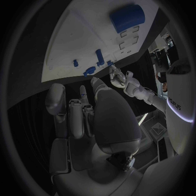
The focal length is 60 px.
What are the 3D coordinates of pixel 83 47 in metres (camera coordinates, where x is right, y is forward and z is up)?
(-0.030, 0.107, 0.095)

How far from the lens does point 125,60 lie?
1.310 feet

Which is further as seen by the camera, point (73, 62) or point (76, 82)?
point (76, 82)

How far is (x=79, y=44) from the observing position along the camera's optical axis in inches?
3.61

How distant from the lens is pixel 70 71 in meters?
0.221

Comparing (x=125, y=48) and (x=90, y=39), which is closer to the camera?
(x=90, y=39)

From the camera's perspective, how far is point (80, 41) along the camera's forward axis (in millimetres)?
85

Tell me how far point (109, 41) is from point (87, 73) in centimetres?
20.4

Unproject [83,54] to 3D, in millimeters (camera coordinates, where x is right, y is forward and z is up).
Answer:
(-36, 135, 97)

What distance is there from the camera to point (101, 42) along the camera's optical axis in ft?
0.374

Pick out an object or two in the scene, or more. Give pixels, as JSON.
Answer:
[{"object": "large blue cylinder", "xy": [127, 17]}, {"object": "board", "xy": [78, 36]}]

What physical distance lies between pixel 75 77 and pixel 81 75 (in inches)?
1.44

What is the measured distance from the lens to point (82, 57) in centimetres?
14.5

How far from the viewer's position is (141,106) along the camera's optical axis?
111.0cm

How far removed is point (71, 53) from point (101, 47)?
0.085 metres

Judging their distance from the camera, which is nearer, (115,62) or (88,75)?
(115,62)

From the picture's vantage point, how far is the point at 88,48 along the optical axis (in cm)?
11.5

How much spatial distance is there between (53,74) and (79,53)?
12.6cm
